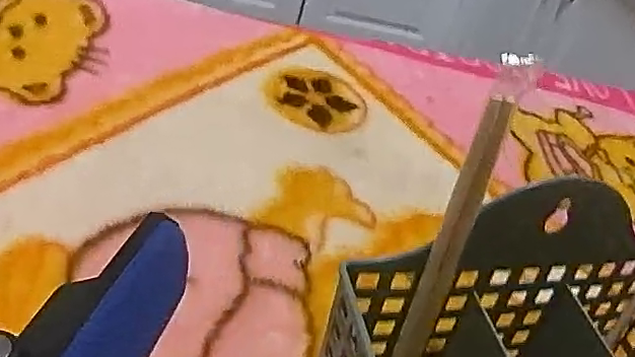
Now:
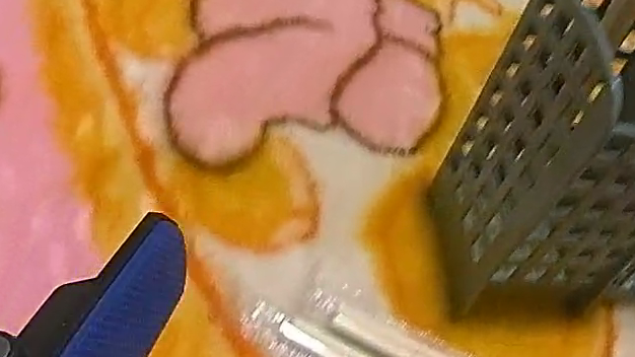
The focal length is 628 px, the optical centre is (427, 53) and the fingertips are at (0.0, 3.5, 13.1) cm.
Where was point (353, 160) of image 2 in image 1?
out of view
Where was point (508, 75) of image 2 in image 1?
out of view
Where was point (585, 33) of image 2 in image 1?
out of view
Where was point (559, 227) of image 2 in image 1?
out of view
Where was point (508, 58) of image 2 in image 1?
[326, 345]
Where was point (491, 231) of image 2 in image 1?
out of view
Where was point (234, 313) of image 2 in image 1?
out of view
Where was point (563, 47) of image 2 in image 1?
out of view
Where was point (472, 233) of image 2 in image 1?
out of view
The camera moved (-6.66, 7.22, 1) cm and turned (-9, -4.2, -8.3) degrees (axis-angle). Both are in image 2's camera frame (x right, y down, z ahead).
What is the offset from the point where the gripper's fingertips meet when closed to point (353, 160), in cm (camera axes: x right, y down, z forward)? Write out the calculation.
Same point in image 1: out of view, so can't triangulate
Depth by eye ≈ 27.0 cm
Right of the camera = (x - centre x) · depth / focal length = (353 - 427) · 27.0 / 628 = -3.2 cm
Down from the camera = (y - centre y) · depth / focal length = (160 - 53) · 27.0 / 628 = 4.6 cm
From the fingertips = (right, down, depth) - fingertips = (-3.2, 4.6, 27.0) - (0.0, 3.5, 13.1) = (-3.2, 1.1, 13.9) cm
Between the fingers? no
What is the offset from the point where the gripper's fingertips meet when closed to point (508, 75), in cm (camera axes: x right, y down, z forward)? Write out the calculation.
Same point in image 1: out of view, so can't triangulate
Depth by eye ≈ 23.2 cm
Right of the camera = (x - centre x) · depth / focal length = (508 - 427) · 23.2 / 628 = 3.0 cm
Down from the camera = (y - centre y) · depth / focal length = (75 - 53) · 23.2 / 628 = 0.8 cm
From the fingertips = (right, down, depth) - fingertips = (3.0, 0.8, 23.2) - (0.0, 3.5, 13.1) = (3.0, -2.7, 10.1) cm
Between the fingers? no
